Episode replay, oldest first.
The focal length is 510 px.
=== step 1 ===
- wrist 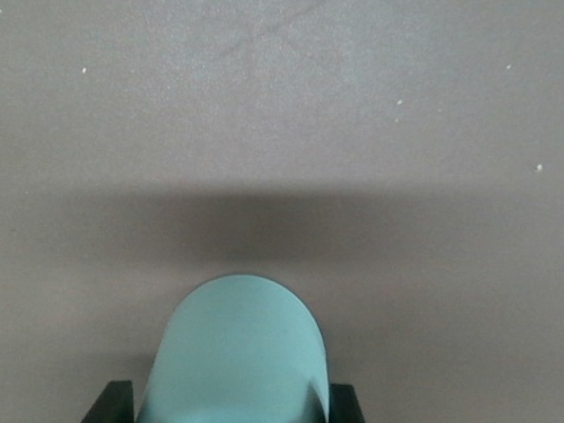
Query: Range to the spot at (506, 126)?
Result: 19.1 cm
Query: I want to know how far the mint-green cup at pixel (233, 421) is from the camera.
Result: 12.1 cm
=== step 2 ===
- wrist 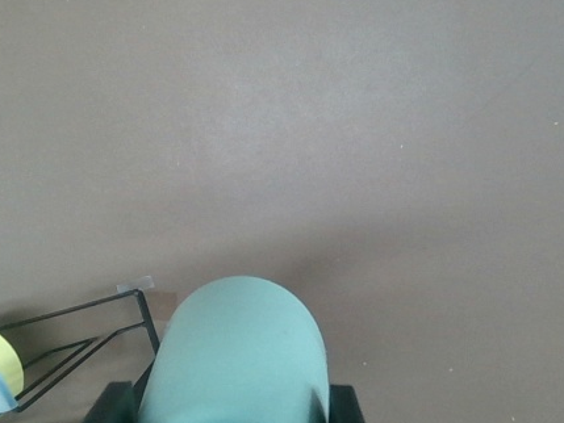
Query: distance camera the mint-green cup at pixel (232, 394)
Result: 12.8 cm
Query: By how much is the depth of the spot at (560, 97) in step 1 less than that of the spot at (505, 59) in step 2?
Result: 19.9 cm
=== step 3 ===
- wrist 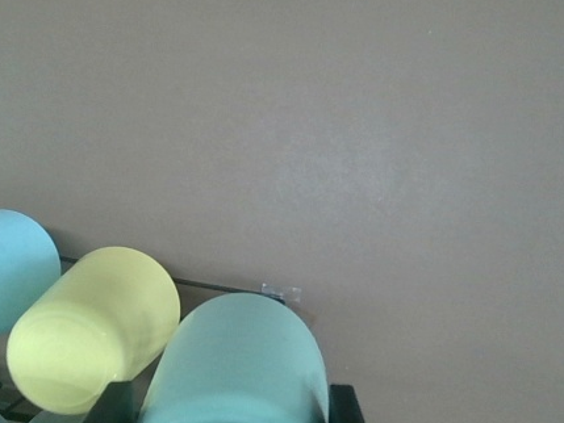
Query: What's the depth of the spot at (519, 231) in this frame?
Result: 40.2 cm
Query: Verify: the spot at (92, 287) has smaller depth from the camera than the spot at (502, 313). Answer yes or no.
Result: Yes
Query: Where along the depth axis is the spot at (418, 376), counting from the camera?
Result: 39.8 cm
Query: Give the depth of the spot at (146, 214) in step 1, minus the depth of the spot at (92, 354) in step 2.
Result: -21.6 cm
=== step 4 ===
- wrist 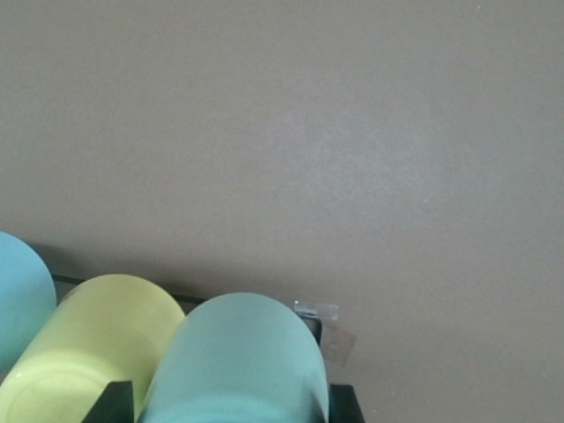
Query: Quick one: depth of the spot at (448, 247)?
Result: 34.8 cm
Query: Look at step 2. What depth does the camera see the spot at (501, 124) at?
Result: 39.3 cm
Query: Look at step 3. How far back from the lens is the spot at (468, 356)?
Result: 40.0 cm
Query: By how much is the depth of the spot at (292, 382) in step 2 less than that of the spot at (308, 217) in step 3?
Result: 25.5 cm
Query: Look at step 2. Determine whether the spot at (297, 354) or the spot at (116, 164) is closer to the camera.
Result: The spot at (297, 354)
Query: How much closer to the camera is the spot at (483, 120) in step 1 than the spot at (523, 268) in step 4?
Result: 15.9 cm
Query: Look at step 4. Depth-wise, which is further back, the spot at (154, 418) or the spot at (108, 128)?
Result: The spot at (108, 128)
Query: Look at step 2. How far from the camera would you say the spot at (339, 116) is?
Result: 39.5 cm
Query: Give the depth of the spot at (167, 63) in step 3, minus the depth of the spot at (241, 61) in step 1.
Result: 20.7 cm
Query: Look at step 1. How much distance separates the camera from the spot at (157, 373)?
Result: 14.9 cm
